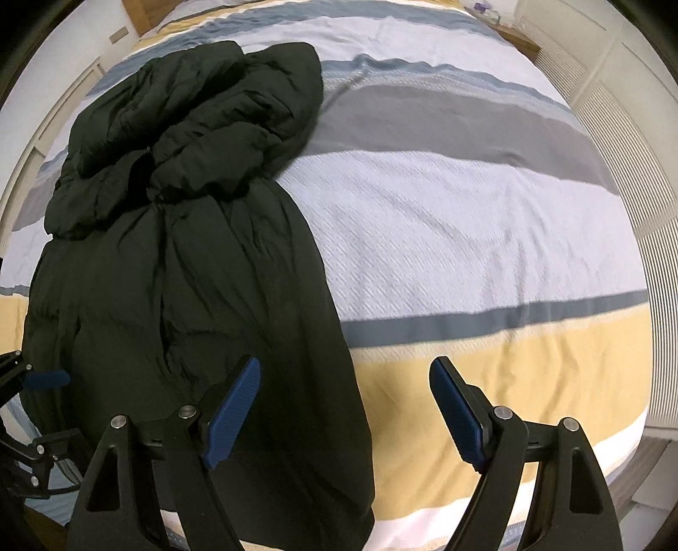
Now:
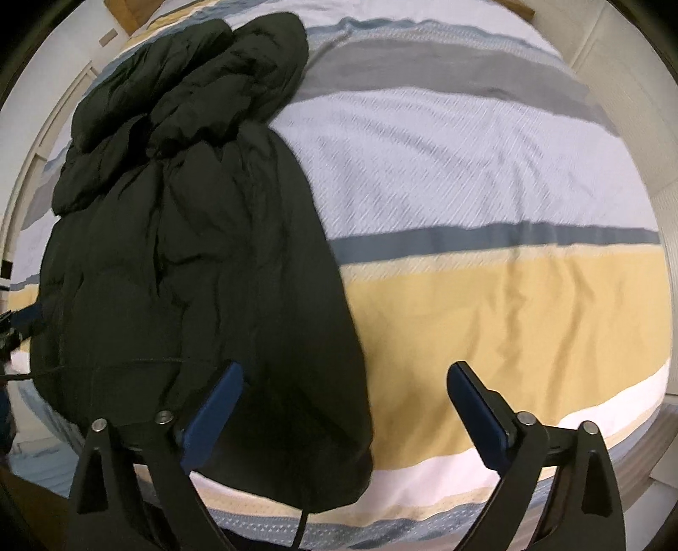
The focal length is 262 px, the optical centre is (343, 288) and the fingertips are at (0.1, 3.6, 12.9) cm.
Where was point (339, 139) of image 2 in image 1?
[353, 209]
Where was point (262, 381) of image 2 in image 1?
[277, 456]
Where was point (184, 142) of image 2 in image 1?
[190, 192]
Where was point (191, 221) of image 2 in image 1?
[199, 290]
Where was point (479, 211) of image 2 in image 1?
[483, 295]
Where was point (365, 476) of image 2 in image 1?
[368, 530]
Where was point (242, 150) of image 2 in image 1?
[253, 215]
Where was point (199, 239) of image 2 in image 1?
[208, 312]
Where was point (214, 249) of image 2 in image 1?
[224, 328]
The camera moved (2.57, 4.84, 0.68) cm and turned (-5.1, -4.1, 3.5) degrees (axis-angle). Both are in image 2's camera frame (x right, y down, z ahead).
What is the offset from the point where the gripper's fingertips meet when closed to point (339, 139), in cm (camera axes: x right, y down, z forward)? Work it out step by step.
In image 1: (353, 209)
Lens distortion: too large to triangulate
Depth by eye ~ 23.2 cm
Right of the camera ~ -0.4 cm
Down from the camera ~ -14.9 cm
From the fingertips = (right, down, depth) - fingertips = (-0.4, -14.9, 23.2) - (0.1, 3.6, 12.9) = (-0.5, -18.5, 10.3) cm
Between the fingers? no
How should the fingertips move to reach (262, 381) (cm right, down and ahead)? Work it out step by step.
In image 1: (277, 456)
Lens distortion: too large to triangulate
Depth by eye ~ 16.7 cm
Right of the camera ~ -5.6 cm
Down from the camera ~ 6.4 cm
From the fingertips = (right, down, depth) - fingertips = (-5.6, 6.4, 16.7) - (0.1, 3.6, 12.9) = (-5.7, 2.8, 3.8) cm
Between the fingers? no
